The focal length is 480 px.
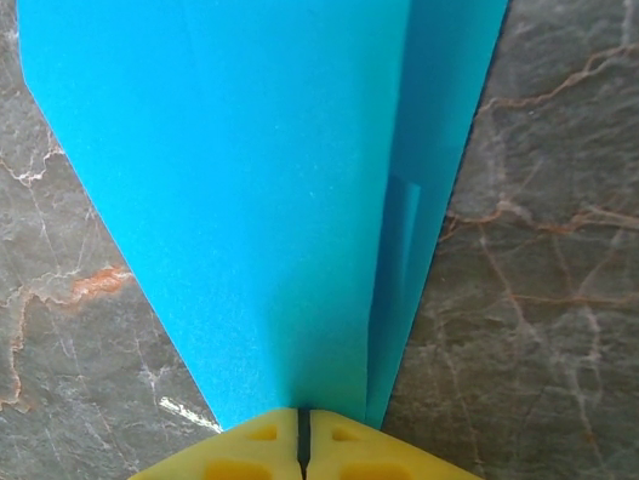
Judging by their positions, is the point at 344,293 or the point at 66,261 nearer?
the point at 344,293

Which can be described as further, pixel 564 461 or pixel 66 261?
pixel 66 261

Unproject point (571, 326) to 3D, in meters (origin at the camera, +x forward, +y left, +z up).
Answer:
(0.066, -0.035, -0.012)

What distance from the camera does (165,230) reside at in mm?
95

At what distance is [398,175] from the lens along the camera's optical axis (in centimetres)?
6.9

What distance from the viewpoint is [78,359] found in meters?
0.123

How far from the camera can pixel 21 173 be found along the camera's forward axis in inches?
4.48

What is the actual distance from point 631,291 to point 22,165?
0.126 m

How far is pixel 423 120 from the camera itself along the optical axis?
6.5 centimetres

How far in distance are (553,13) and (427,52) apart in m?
0.015

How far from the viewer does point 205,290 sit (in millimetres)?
94

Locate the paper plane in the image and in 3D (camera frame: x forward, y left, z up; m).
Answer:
[269, 187], at (0.079, 0.008, 0.009)

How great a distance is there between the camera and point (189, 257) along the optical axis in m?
0.093

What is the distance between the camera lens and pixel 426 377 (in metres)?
0.078

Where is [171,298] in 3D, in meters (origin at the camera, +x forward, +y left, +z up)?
(0.100, 0.031, -0.013)

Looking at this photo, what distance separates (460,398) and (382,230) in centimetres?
3.0

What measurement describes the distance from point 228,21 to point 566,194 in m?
0.056
